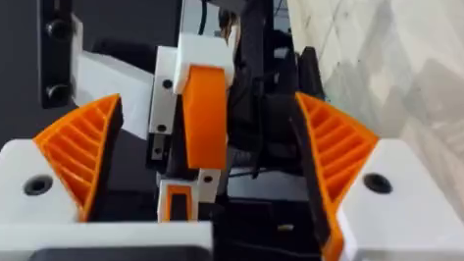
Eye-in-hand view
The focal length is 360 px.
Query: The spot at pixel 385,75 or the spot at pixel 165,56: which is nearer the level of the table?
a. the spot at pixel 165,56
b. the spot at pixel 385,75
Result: b. the spot at pixel 385,75
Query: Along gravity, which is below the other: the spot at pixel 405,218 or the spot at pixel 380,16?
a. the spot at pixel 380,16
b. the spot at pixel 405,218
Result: a. the spot at pixel 380,16
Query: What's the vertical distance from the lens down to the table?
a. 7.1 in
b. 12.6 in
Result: a. 7.1 in
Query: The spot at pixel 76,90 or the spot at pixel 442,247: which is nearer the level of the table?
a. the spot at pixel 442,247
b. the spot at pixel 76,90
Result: a. the spot at pixel 442,247
